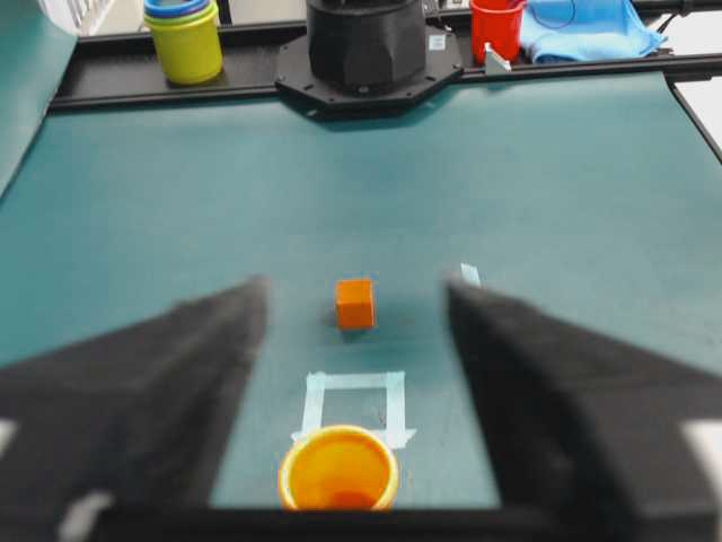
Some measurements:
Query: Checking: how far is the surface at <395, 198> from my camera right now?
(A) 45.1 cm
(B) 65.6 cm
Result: (B) 65.6 cm
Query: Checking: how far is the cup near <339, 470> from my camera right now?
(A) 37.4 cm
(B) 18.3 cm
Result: (A) 37.4 cm
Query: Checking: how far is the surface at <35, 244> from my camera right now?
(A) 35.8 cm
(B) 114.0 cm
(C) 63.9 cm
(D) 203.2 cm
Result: (C) 63.9 cm
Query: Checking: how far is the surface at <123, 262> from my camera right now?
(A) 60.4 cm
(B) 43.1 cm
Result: (A) 60.4 cm
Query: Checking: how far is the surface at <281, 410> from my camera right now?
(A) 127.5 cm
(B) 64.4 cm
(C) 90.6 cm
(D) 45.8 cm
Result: (D) 45.8 cm
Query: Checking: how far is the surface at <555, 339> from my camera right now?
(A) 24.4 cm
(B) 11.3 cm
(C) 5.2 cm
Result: (B) 11.3 cm
